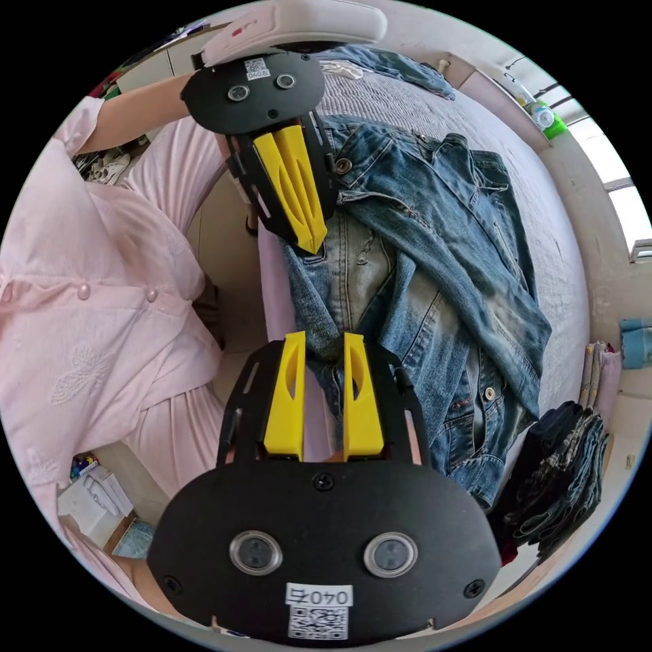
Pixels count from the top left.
[request] Looking at this photo, what's the depth of the spot at [326, 329] in meters? Tell me briefly.
[reply] Looks like 0.163 m.
[request] Distance of the spot at [362, 209] from camera < 0.28 m? Reply YES or NO.
[reply] YES.
[request] Tell me how far into the scene the spot at [342, 324] sits, measured from the camera. In meters, please. Answer in a sentence.
[reply] Its depth is about 0.179 m.
[request] Compute the depth of the spot at [405, 172] in camera coordinates. In meters, please. Answer in a sentence.
[reply] Its depth is about 0.163 m.
[request] How far does the spot at [342, 324] sit from the spot at [354, 254] in meters? Answer in a sentence.
[reply] They're about 0.072 m apart.
[request] What's the straight distance from the spot at [431, 301] over to the spot at [362, 209] in meters? Tell me briefly.
[reply] Roughly 0.121 m.
